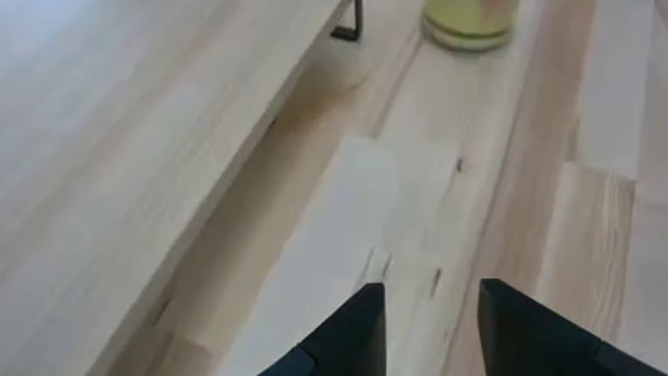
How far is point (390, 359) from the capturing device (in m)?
0.230

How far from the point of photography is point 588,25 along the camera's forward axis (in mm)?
368

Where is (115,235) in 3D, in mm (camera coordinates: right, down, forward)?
(-93, 21, 223)

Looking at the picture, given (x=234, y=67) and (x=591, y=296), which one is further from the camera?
(x=234, y=67)

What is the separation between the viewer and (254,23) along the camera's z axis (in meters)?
0.306

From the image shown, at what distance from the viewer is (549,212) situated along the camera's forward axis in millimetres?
272

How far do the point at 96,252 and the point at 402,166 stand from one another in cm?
16.6

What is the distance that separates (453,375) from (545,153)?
0.151 m

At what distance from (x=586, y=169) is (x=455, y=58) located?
121mm

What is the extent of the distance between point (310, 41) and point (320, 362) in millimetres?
252

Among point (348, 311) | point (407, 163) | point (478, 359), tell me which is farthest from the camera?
point (407, 163)

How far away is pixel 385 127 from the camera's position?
31.6 cm

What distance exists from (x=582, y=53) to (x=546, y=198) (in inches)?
5.44

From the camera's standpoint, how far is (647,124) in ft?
1.011

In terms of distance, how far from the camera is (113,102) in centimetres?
27.0

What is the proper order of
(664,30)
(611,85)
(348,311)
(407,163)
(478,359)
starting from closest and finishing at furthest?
(348,311) < (478,359) < (407,163) < (611,85) < (664,30)

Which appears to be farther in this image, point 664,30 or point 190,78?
point 664,30

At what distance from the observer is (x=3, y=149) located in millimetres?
253

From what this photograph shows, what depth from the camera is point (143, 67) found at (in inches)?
11.22

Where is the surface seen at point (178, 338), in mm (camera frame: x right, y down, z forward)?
(-73, 71, 242)

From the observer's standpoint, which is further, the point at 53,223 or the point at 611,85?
the point at 611,85

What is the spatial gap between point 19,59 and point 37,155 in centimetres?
7.3

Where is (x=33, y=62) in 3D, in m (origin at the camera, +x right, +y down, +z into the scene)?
(-0.160, -0.067, 0.289)
